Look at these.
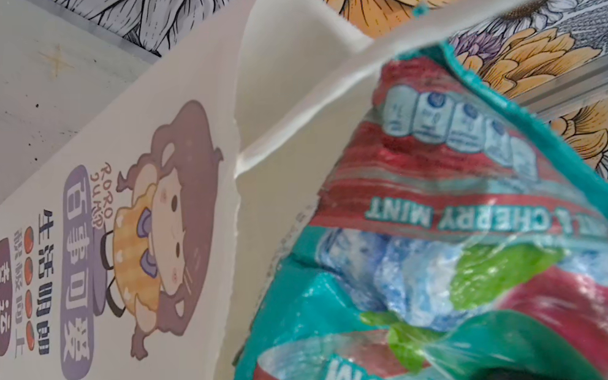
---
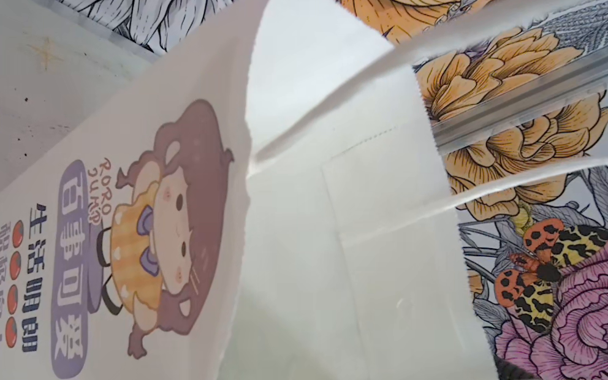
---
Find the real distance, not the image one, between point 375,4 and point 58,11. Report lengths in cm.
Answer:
34.9 cm
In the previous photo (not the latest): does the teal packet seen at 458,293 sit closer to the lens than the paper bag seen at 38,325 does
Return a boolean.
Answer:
True
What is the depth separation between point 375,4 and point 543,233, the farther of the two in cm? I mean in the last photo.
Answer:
18.6 cm
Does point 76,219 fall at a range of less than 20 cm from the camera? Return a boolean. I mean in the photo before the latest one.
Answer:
True
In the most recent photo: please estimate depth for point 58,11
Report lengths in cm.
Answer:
39.7 cm
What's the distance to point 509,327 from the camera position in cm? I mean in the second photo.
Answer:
70.4 cm
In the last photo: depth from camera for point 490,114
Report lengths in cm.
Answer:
76.8 cm
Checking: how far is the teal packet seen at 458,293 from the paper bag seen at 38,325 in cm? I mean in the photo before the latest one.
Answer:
17.3 cm
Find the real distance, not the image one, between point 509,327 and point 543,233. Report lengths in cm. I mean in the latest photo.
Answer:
14.0 cm
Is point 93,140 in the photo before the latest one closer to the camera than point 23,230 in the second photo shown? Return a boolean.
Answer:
True
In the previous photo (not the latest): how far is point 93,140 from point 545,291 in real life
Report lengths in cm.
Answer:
15.5 cm
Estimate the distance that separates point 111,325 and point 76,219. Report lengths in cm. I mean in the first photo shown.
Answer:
5.1 cm
